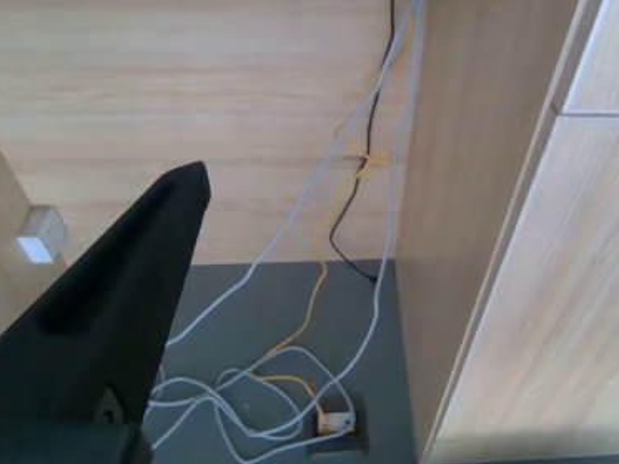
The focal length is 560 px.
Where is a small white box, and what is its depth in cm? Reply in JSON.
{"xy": [44, 232], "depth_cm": 104.1}
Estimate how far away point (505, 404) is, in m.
0.77
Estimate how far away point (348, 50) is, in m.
0.90
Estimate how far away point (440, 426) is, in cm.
81.5
